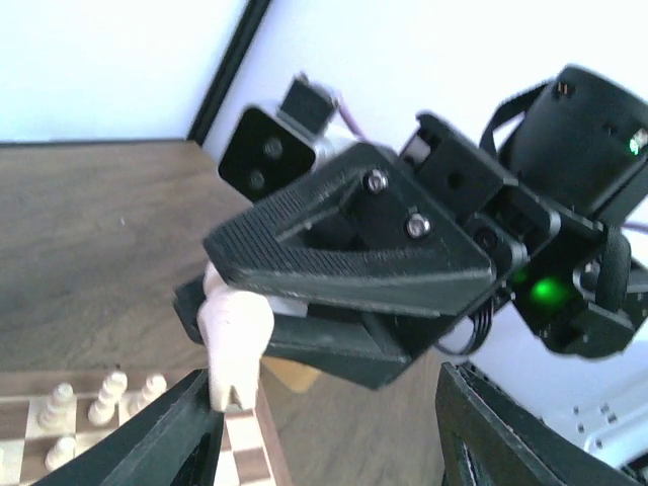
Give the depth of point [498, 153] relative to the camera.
204 millimetres.
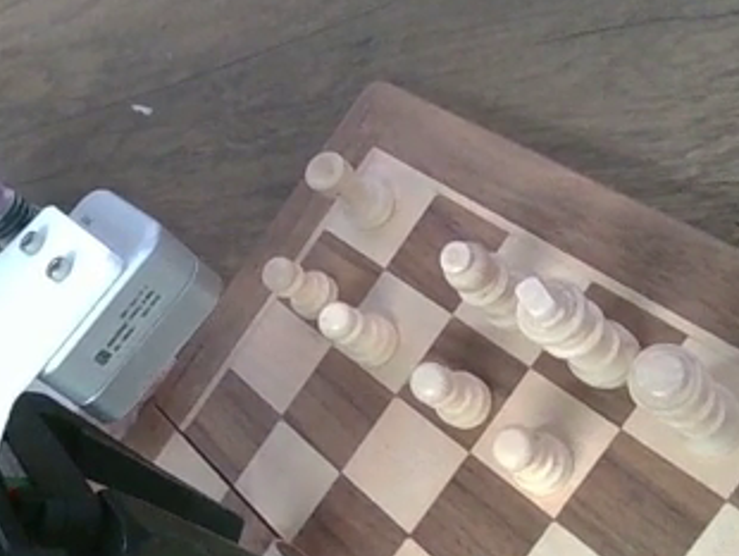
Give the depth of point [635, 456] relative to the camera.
249 millimetres.
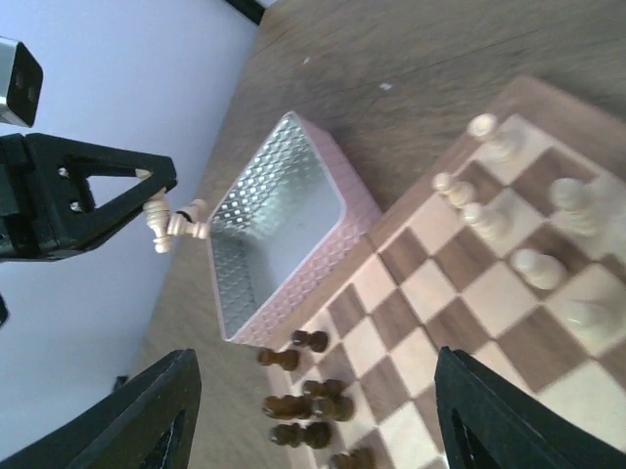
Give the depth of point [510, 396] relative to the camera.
66 millimetres.
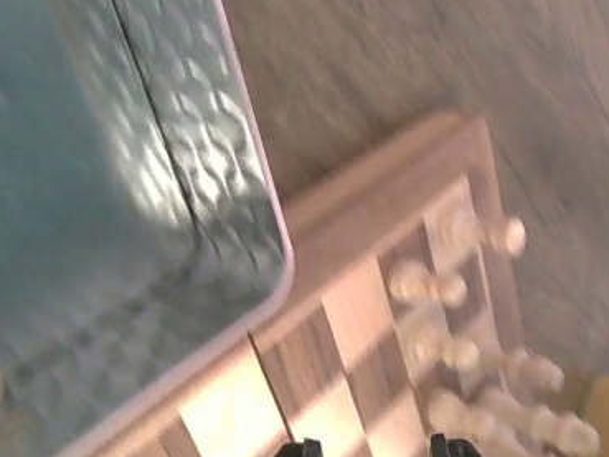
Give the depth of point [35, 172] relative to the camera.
174 millimetres.
